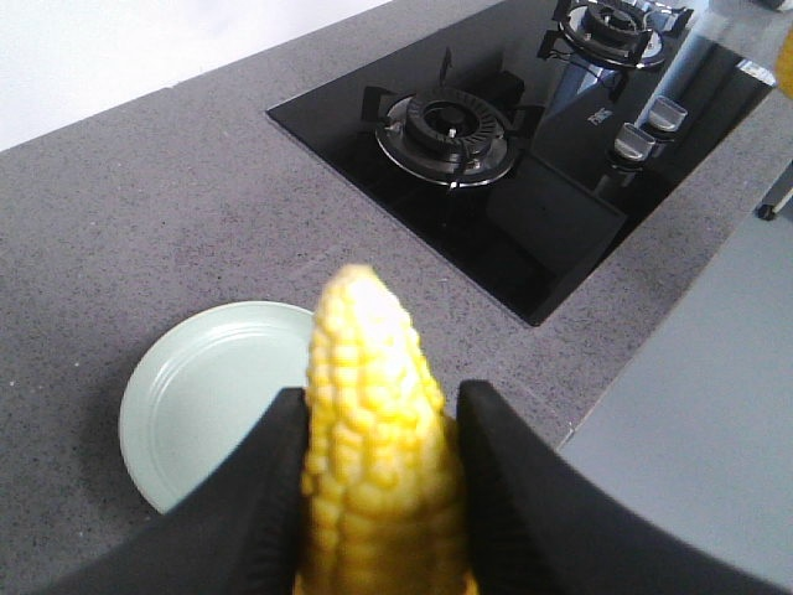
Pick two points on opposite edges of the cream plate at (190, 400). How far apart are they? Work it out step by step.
Real size ≈ 18.0 cm
Endpoints: (125, 462), (292, 304)
Size in the image = √((292 − 125)² + (462 − 304)²) = 230 px
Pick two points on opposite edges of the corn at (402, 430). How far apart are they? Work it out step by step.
Real size ≈ 2.4 cm
Endpoints: (310, 430), (455, 430)
Size in the image = 455 − 310 = 145 px
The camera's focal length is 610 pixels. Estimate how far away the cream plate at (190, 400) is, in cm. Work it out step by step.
Depth = focal length × real size / size in the image = 610 × 18.0 / 230 = 47.7 cm
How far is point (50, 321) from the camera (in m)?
0.527
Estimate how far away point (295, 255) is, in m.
0.615
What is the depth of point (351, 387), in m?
0.099
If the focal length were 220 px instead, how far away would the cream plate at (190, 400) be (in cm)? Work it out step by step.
Depth = focal length × real size / size in the image = 220 × 18.0 / 230 = 17.2 cm
